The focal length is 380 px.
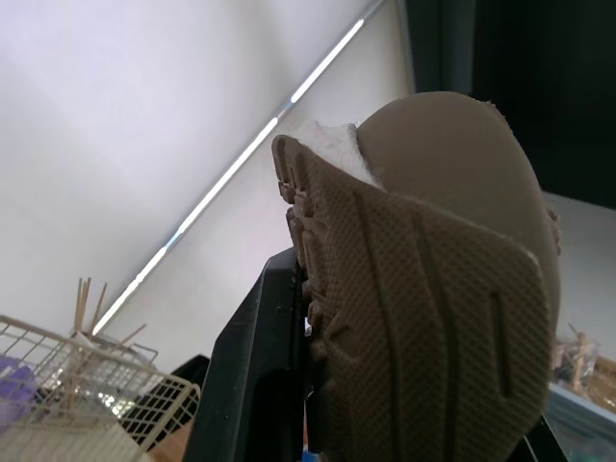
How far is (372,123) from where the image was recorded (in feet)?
0.24

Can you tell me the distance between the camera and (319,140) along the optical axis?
72 millimetres

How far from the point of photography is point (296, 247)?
0.236ft

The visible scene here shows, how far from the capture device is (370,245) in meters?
0.06

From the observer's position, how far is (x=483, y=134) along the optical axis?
0.217 ft

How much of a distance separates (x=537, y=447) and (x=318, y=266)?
0.05 metres

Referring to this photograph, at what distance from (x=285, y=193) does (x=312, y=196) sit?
1.3 cm

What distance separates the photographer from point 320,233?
6.5 cm

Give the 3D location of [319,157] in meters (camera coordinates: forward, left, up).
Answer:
(0.064, -0.002, 0.012)

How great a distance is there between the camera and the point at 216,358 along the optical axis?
0.06 meters

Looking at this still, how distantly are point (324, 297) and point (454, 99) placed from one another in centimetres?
4.4

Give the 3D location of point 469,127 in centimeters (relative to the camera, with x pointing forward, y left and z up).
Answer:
(6.7, -2.8, 1.7)

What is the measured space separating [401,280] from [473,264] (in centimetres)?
1.1

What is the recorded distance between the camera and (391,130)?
0.07 meters

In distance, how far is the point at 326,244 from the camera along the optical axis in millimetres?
63

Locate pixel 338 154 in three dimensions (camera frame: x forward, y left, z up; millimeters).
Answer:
(67, -5, 13)
